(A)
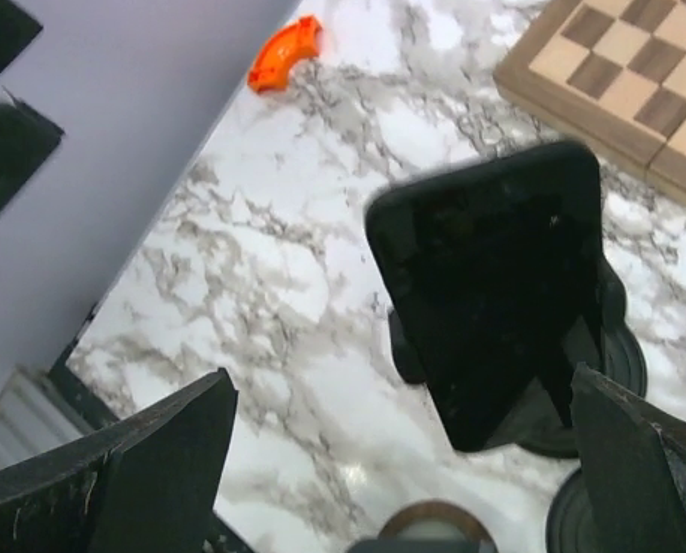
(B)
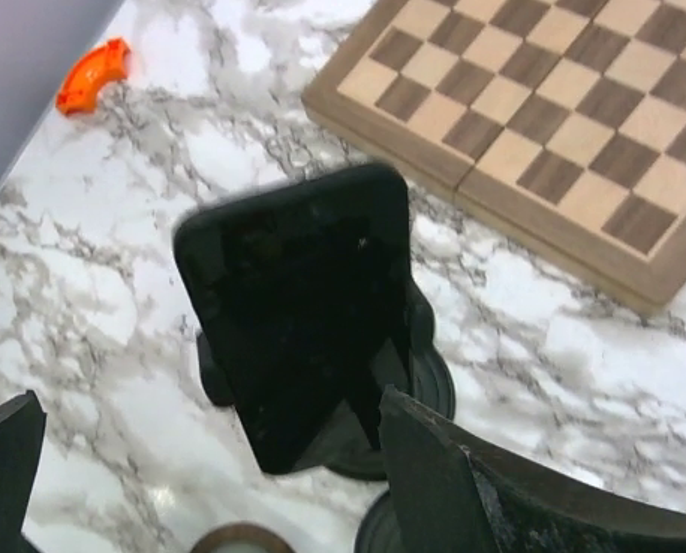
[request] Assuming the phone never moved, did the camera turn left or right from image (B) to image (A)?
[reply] left
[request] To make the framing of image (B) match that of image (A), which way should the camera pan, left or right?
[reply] left
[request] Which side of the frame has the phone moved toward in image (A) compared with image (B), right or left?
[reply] right
